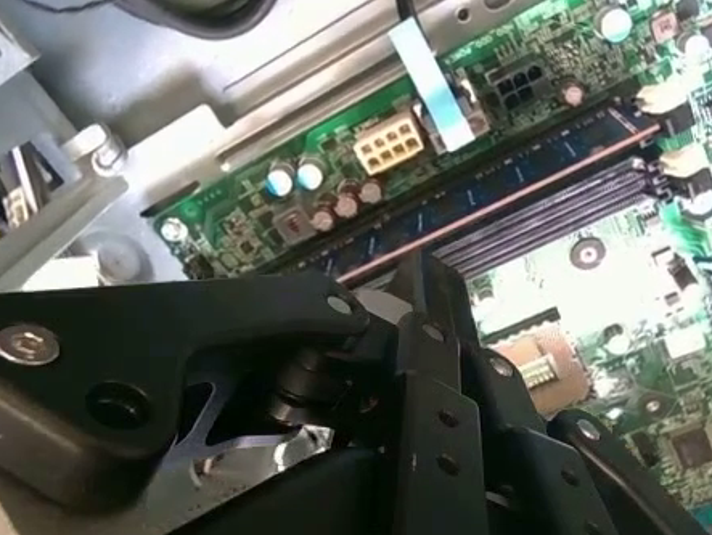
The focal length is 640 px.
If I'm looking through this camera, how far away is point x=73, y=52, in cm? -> Roughly 20.7 cm.
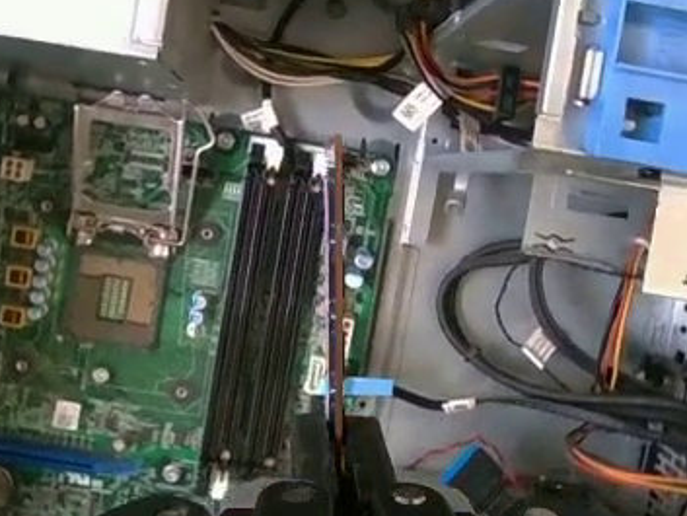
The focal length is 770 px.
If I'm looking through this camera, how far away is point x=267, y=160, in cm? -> Roughly 33.4 cm.
